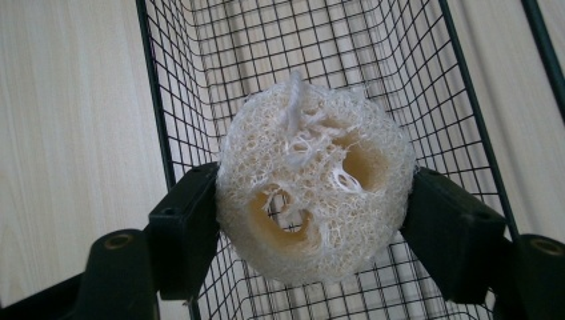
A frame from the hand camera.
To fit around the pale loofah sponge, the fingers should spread 49 millimeters.
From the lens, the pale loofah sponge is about 70 millimeters away.
